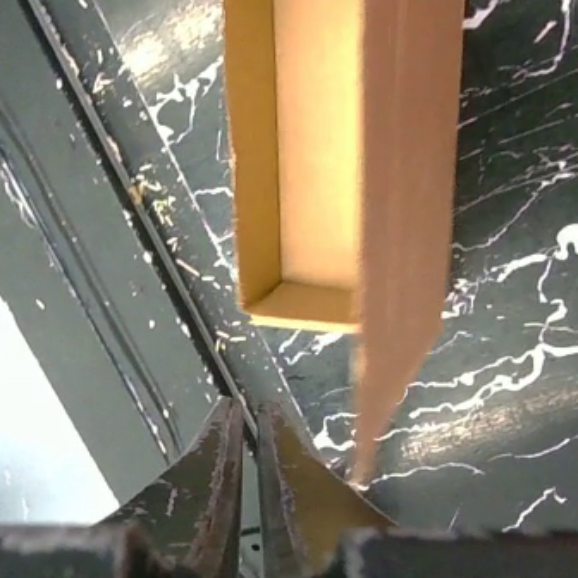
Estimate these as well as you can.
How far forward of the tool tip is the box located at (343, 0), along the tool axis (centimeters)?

Still 25.1 centimeters.

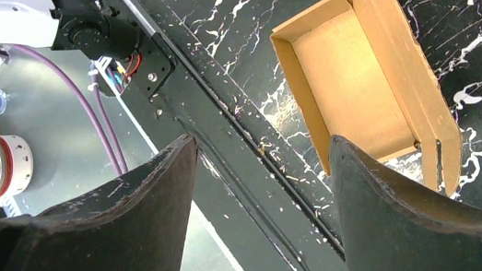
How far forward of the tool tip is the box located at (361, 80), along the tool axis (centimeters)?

Still 20.5 centimeters.

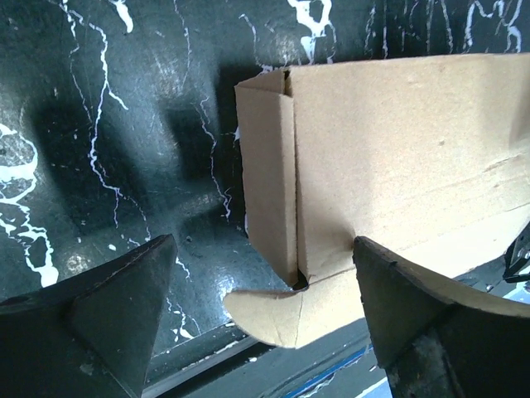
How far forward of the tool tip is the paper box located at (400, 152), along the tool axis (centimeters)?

Still 3.4 centimeters.

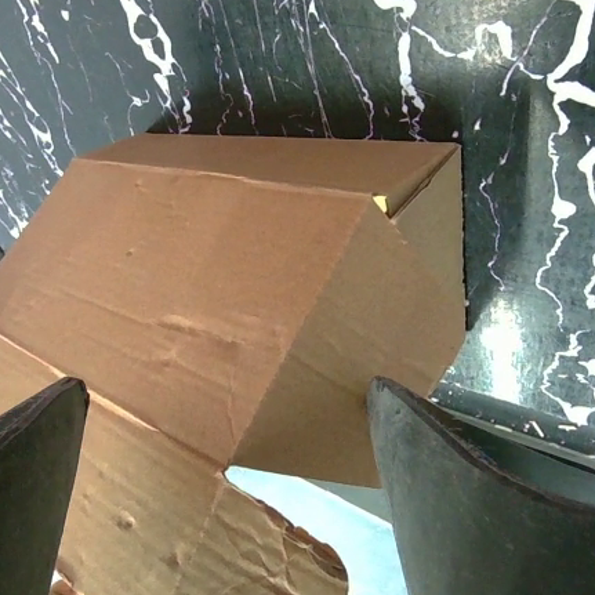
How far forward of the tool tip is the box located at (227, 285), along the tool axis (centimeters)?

Still 3.8 centimeters.

